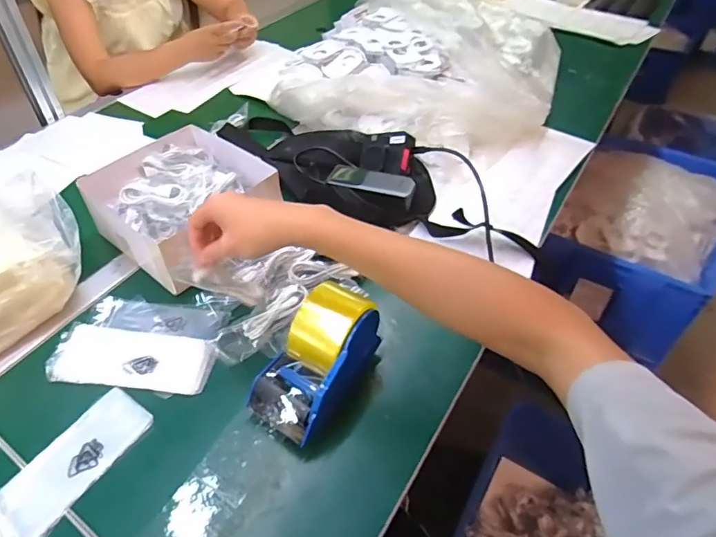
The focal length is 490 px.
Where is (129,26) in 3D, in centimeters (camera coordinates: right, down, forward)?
(-58.4, -61.9, 118.4)

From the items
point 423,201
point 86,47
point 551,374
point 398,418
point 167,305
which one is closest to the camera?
point 551,374

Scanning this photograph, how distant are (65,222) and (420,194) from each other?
484 millimetres

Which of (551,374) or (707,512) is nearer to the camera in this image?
(707,512)

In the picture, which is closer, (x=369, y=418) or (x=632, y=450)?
(x=632, y=450)

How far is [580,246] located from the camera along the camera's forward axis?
3.748 ft

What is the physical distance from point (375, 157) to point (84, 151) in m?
0.55

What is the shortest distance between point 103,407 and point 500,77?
840 millimetres

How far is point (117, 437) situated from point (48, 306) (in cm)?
19.7

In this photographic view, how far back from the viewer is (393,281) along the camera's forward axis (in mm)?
446

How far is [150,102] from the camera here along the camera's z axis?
100.1 cm

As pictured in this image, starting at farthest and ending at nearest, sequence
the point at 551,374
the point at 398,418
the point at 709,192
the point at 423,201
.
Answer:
the point at 709,192 → the point at 423,201 → the point at 398,418 → the point at 551,374

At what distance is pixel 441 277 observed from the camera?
1.392ft

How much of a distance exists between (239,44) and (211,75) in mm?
113

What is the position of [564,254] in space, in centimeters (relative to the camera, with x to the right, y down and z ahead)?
(47.5, -3.5, 117.8)

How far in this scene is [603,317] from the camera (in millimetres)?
1271

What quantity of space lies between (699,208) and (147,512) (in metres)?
1.29

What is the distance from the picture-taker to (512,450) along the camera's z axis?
1.28m

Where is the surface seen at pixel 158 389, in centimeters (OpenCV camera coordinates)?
(-22.1, 13.3, 53.0)

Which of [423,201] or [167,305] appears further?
[423,201]

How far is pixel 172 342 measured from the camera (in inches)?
22.53

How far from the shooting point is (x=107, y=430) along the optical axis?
0.50 meters

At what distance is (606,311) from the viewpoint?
48.94 inches
